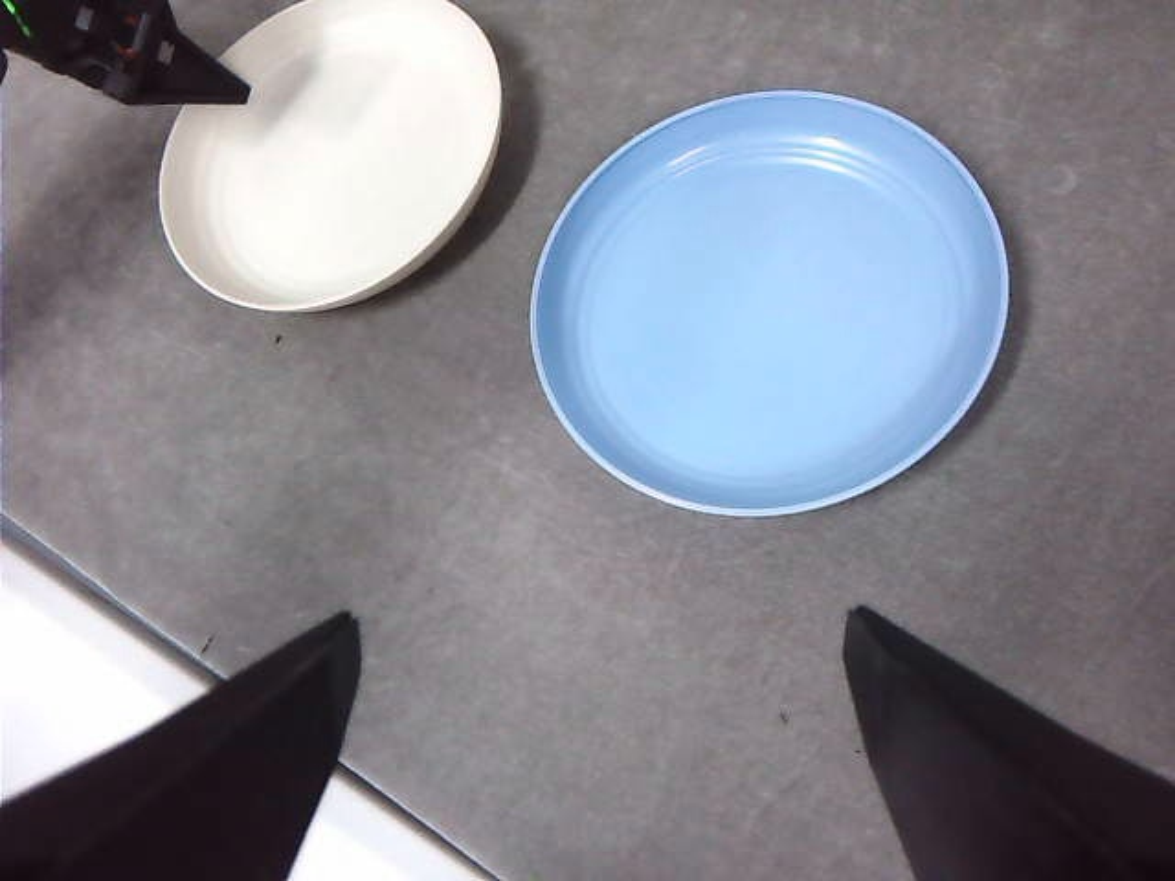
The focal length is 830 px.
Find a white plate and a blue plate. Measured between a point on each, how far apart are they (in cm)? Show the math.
White plate: at (303, 197), depth: about 46.1 cm
Blue plate: at (768, 307), depth: about 37.1 cm
Gap in the image plane: about 25.2 cm
Depth gap = 46.1 - 37.1 = 9.0 cm
Distance = sqrt(gap in the image plane^2 + depth gap^2) = sqrt(25.2^2 + 9.0^2) = 26.8 cm
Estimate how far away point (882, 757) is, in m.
0.109
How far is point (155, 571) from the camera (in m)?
0.411
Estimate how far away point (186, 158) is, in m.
0.473
